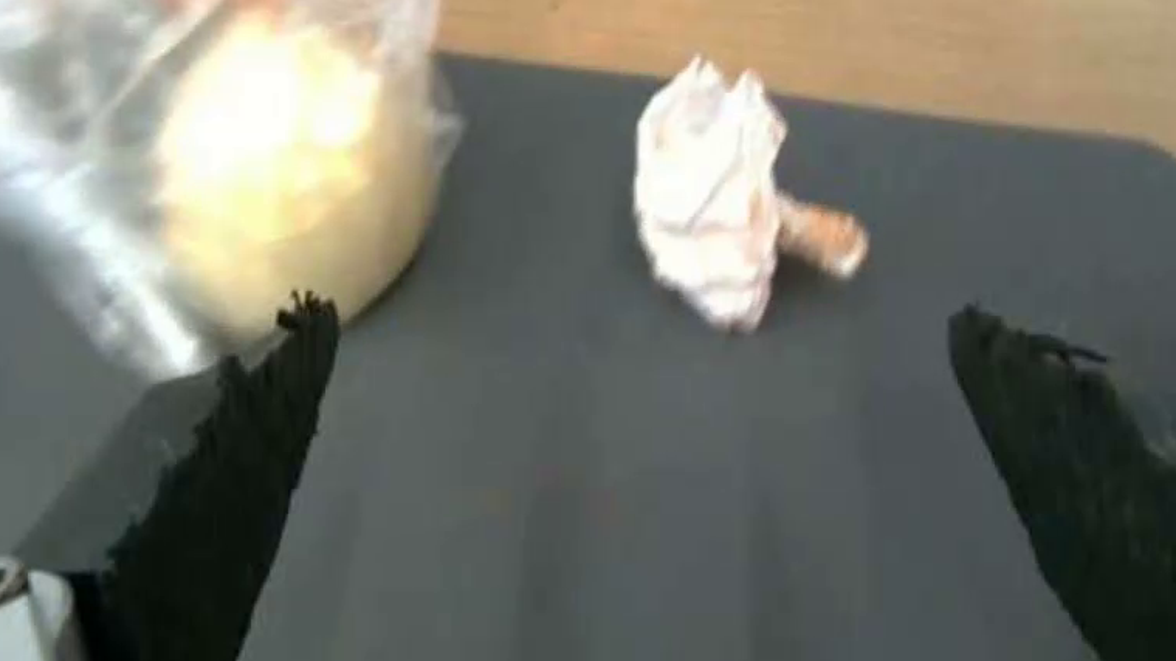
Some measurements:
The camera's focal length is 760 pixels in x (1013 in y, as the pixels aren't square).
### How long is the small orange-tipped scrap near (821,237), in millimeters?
That's around 27 mm.

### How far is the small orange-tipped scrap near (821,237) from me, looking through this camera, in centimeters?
About 21.6 cm.

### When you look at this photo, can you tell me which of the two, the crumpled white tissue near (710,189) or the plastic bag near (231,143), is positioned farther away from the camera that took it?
I'd go with the crumpled white tissue.

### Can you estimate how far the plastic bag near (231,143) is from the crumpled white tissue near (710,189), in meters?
About 0.122 m, straight-line.

